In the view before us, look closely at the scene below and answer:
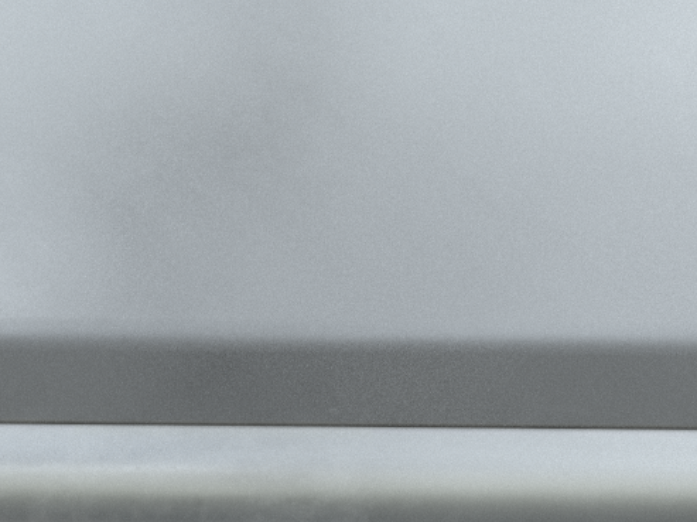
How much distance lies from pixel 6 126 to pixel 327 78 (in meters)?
0.09

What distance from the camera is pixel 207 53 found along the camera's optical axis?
1.13 feet

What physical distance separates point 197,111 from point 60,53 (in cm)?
4

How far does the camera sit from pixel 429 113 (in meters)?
0.34

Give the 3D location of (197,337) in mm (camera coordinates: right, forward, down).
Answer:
(-40, 344, 20)

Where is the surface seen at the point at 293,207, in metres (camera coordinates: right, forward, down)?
(-0.01, 0.34, -0.01)

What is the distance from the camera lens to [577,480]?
339 mm

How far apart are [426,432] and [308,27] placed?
4.5 inches

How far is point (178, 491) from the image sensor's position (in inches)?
13.7

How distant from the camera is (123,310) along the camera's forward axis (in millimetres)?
347

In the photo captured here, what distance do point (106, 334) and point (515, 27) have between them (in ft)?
0.45

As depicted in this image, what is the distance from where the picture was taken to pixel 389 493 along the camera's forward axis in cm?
34

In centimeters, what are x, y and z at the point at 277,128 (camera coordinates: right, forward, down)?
(-2, 34, -4)

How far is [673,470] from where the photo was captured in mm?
338

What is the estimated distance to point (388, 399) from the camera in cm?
34

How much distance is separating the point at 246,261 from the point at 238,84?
5 cm

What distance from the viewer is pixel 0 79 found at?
1.15ft
